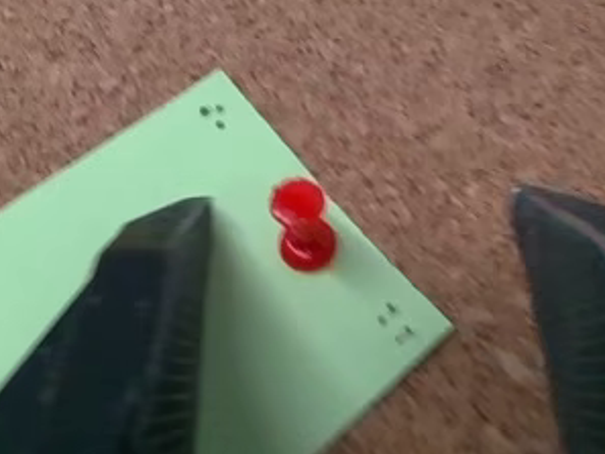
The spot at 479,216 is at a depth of 11.1 centimeters.
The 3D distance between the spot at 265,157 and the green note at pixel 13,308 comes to 3.9 centimeters.
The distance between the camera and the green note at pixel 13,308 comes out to 10.4 centimeters.
